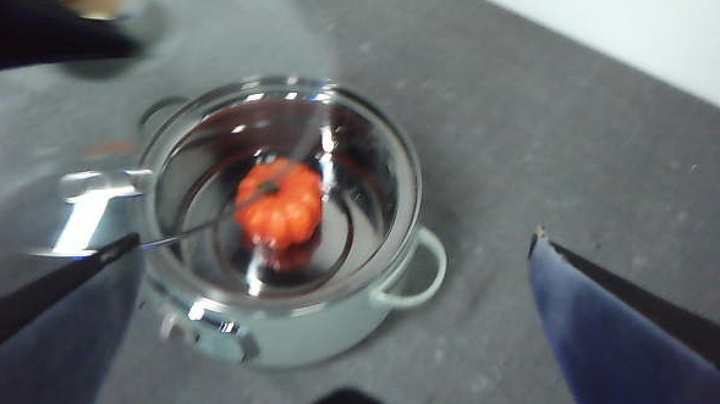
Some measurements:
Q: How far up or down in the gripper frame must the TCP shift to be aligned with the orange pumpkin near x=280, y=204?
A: down 5.7in
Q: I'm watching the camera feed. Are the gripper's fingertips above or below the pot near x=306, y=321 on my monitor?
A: above
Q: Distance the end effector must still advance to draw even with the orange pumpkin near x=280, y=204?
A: 11.8in
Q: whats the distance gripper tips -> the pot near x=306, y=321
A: 11.2in
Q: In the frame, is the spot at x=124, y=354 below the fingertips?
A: yes
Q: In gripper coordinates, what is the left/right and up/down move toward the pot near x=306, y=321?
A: left 0.9in, then down 7.6in
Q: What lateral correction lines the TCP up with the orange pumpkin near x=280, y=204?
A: left 1.9in
